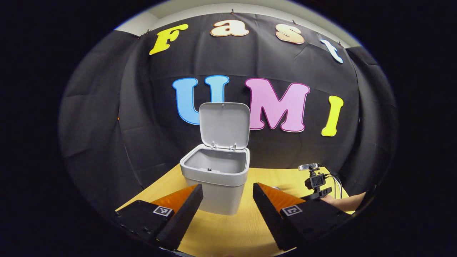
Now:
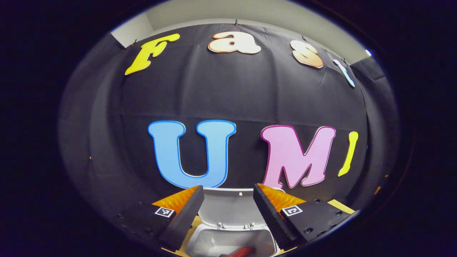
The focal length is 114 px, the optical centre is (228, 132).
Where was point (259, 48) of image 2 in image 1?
[247, 32]
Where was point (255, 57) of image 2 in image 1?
[244, 37]
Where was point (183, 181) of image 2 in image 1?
[194, 117]
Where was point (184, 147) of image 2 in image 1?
[196, 93]
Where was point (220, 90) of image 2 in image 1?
[219, 58]
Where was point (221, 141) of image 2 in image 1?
[220, 87]
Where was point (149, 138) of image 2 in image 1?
[173, 90]
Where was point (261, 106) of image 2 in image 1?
[246, 67]
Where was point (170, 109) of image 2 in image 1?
[188, 71]
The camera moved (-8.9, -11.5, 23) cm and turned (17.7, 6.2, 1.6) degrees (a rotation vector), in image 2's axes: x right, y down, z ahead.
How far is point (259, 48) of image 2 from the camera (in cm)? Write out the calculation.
In image 1: (247, 32)
Lens distortion: too large to triangulate
Depth by eye ~ 34.2 cm
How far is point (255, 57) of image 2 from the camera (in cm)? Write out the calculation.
In image 1: (244, 37)
Lens distortion: too large to triangulate
Depth by eye ~ 34.7 cm
